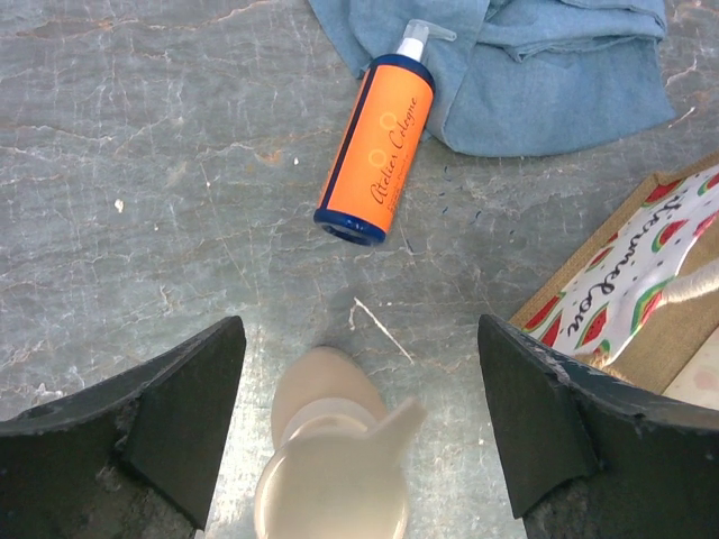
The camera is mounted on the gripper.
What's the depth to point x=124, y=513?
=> 75 mm
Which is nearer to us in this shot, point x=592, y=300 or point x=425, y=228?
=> point x=592, y=300
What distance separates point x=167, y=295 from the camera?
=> 338 mm
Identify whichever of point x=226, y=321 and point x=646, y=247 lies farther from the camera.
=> point x=646, y=247
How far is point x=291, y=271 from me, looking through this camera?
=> 347 mm
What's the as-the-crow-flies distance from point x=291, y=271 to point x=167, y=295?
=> 97 mm
